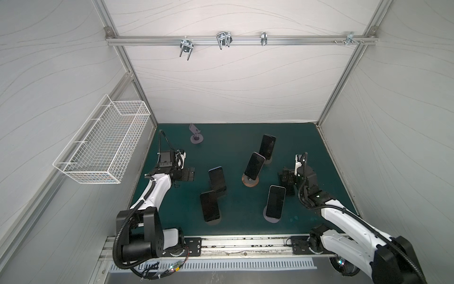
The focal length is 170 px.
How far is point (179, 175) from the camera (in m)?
0.77
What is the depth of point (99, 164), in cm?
65.6
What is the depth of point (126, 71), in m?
0.94
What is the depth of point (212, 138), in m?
1.14
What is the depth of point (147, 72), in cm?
97.5
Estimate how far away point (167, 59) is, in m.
0.92
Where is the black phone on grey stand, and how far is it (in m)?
(285, 180), 0.814 m
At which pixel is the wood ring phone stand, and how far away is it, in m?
(247, 181), 0.957 m
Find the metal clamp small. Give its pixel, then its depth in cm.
(264, 41), 80.2 cm
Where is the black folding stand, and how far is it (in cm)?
(222, 192), 88.4 cm
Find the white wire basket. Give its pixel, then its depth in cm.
(102, 149), 70.0 cm
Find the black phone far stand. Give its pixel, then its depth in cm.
(266, 148), 99.1 cm
